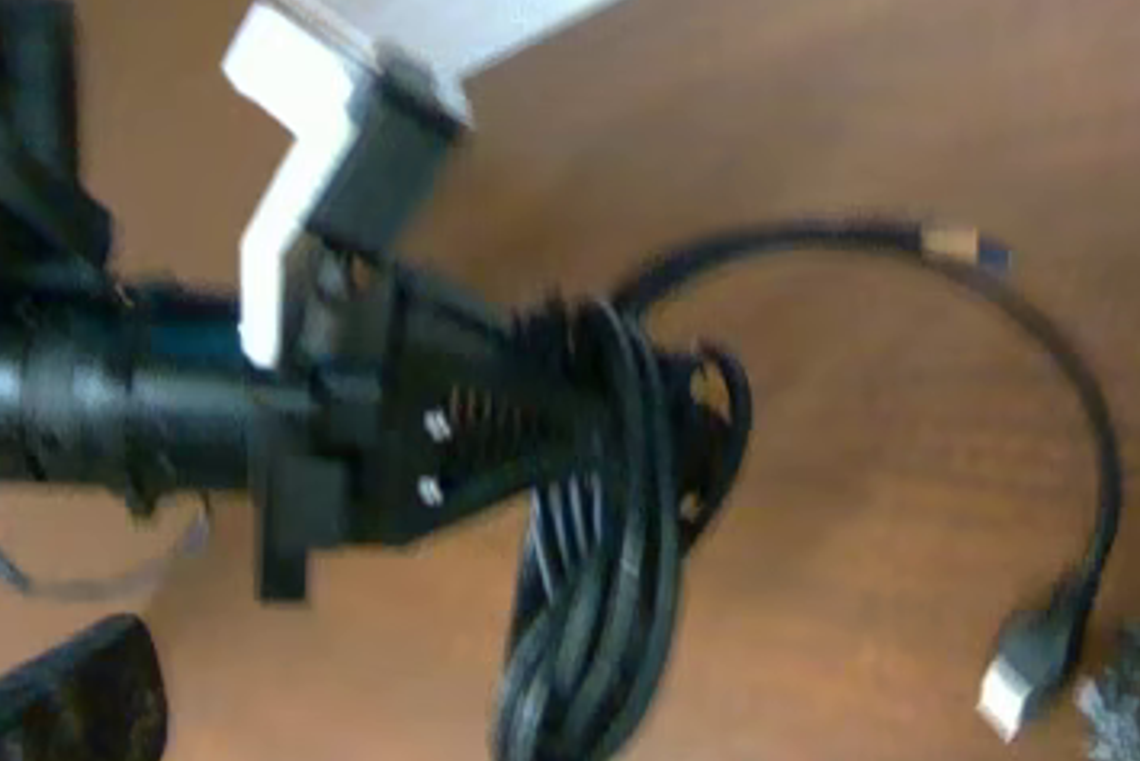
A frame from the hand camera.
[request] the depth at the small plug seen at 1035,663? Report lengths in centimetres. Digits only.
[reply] 30.7
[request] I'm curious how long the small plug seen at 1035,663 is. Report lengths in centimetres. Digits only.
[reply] 5.2
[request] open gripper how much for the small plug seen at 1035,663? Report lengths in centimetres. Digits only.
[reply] 2.3
